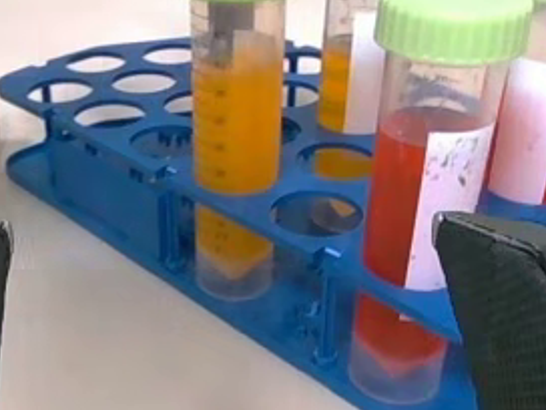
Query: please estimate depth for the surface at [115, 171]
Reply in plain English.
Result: The estimated depth of the surface at [115, 171] from the camera is 0.293 metres.
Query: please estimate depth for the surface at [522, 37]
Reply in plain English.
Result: The estimated depth of the surface at [522, 37] from the camera is 0.185 metres.
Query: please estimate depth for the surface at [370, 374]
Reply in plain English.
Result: The estimated depth of the surface at [370, 374] from the camera is 0.221 metres.
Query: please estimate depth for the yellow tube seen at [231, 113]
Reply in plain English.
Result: The estimated depth of the yellow tube seen at [231, 113] from the camera is 0.240 metres.
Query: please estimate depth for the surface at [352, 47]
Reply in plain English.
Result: The estimated depth of the surface at [352, 47] from the camera is 0.282 metres.
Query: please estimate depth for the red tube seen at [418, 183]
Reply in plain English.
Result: The estimated depth of the red tube seen at [418, 183] from the camera is 0.198 metres.
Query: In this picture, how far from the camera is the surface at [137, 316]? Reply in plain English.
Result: From the viewpoint of this photo, the surface at [137, 316] is 0.254 metres away.
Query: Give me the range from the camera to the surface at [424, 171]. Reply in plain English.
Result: In camera coordinates, the surface at [424, 171] has a depth of 0.196 metres.
